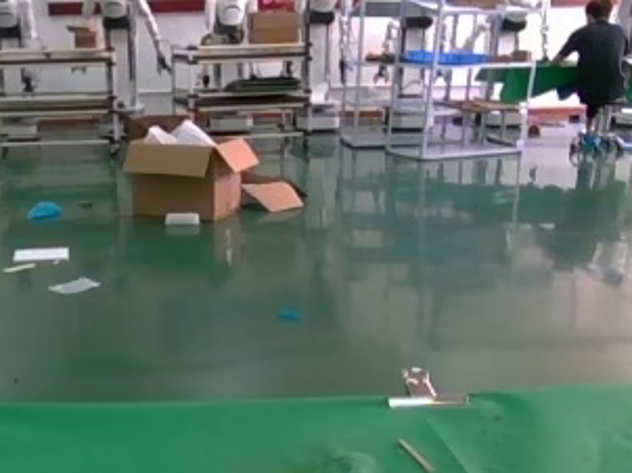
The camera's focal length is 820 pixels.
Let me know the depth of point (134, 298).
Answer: 318 centimetres
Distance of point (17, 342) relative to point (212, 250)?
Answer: 126 centimetres
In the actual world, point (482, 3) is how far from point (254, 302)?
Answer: 345 centimetres
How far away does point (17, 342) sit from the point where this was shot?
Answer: 273 centimetres
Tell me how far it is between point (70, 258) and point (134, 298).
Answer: 58 centimetres
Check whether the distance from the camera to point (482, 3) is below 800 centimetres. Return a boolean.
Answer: true
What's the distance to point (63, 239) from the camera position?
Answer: 386 centimetres
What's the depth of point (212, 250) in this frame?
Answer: 382 centimetres
